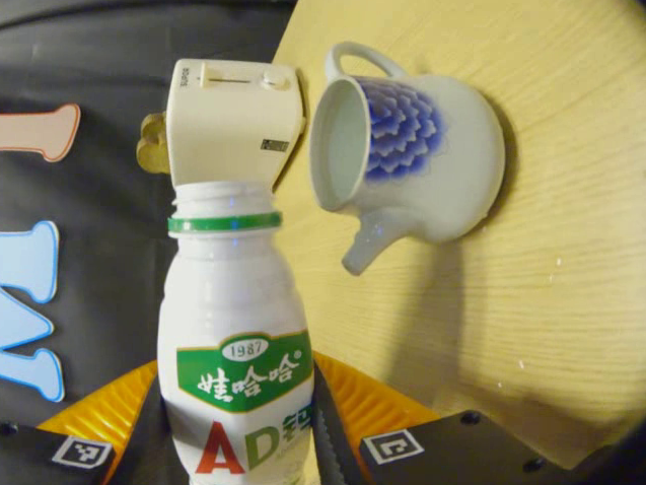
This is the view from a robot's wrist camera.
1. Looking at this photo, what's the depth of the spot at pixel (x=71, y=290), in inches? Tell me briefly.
Along the camera's viewing axis, the spot at pixel (x=71, y=290) is 16.1 in out.
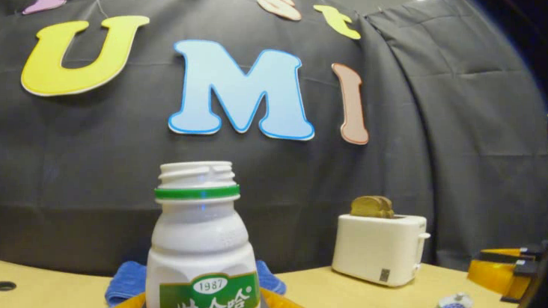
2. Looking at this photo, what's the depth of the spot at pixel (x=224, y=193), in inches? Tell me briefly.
Along the camera's viewing axis, the spot at pixel (x=224, y=193) is 3.7 in out.
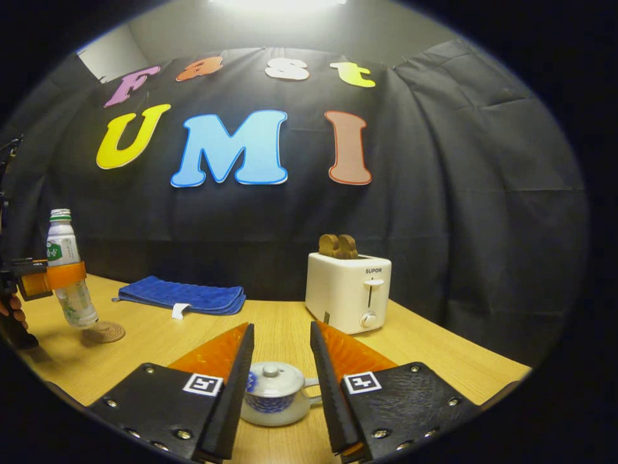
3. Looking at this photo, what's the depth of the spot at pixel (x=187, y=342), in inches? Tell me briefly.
Along the camera's viewing axis, the spot at pixel (x=187, y=342) is 10.3 in out.
